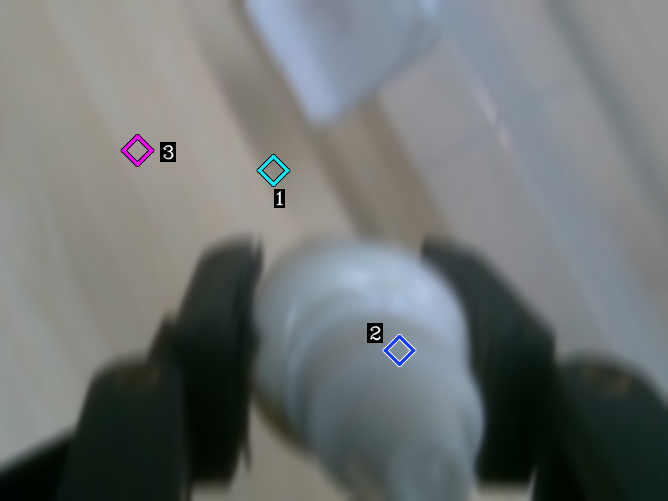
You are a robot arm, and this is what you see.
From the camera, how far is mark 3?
22.1 centimeters
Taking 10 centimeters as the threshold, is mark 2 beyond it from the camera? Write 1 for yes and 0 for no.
0
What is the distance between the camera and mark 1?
22.9 centimeters
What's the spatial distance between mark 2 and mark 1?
17.2 centimeters
